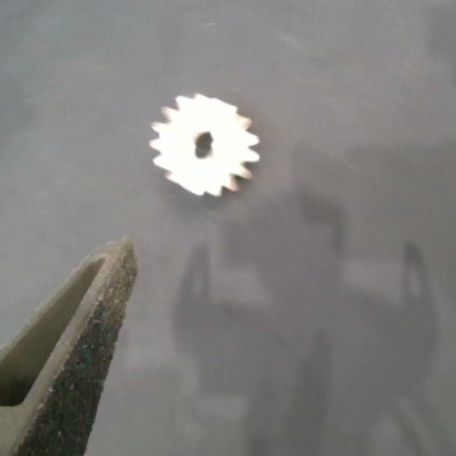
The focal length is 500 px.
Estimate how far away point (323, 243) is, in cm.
24.9
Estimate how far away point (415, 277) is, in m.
0.249
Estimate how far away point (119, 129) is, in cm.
24.6
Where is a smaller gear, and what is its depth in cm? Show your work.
Pixel: (204, 141)
Opposite edges: (159, 122), (243, 164)
Size in pixels = √((243 - 159)² + (164 - 122)²) = 94 px
Real size ≈ 4.1 cm
Depth = focal length · real size / size in pixels = 500 · 4.1 / 94 = 21.8 cm
